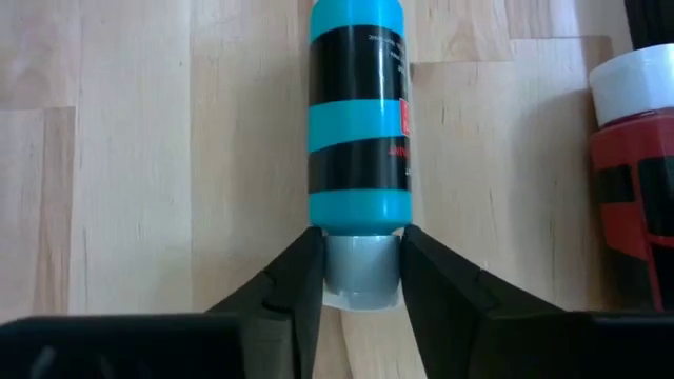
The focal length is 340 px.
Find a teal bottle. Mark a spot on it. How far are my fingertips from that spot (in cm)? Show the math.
Where the fingertips would meet: at (367, 247), depth ≈ 10.9 cm
Teal bottle: at (358, 116), depth ≈ 9.8 cm
Ahead = object depth − fingertip depth = 9.8 − 10.9 = -1.1 cm
Right of the fingertips ≈ -0.4 cm
Down from the fingertips ≈ -3.9 cm
Total distance = √(ahead² + right² + down²) = √((-1.1)² + (-0.4)² + (-3.9)²) = 4.1 cm
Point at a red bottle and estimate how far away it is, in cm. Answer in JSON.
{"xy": [635, 167], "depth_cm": 11.2}
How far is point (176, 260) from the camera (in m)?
0.129
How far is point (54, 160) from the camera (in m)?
0.130
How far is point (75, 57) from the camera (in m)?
0.135
